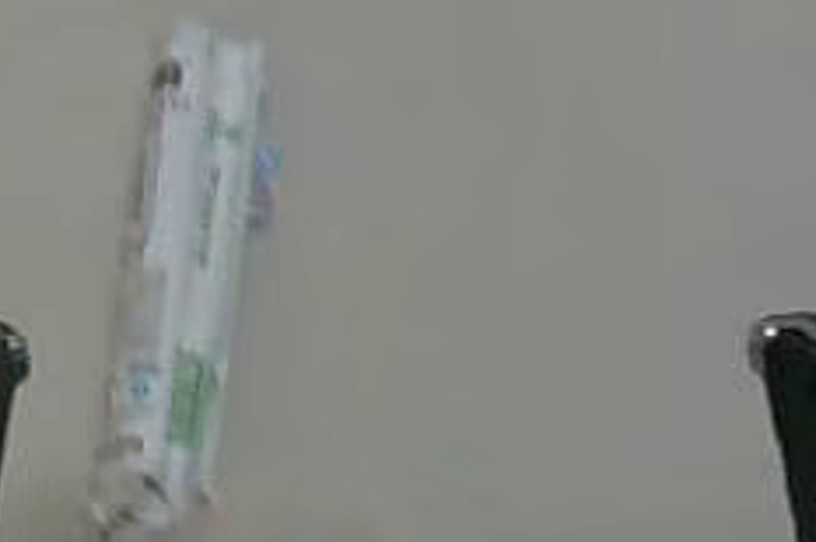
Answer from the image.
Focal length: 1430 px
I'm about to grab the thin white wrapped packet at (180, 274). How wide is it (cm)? about 3.2 cm
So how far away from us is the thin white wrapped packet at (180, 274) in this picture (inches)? about 14.3 in
